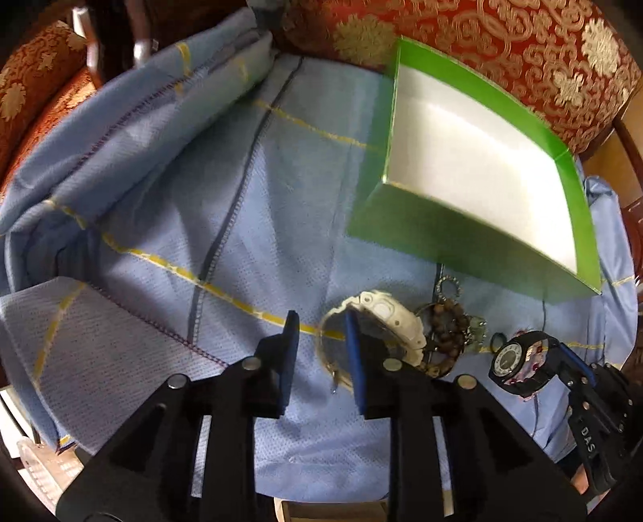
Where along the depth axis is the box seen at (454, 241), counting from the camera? Close to 13.6 centimetres.
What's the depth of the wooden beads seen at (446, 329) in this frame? The depth is 15.4 centimetres.
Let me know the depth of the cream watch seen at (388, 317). Close to 13.0 centimetres.
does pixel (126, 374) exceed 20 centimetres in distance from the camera nope
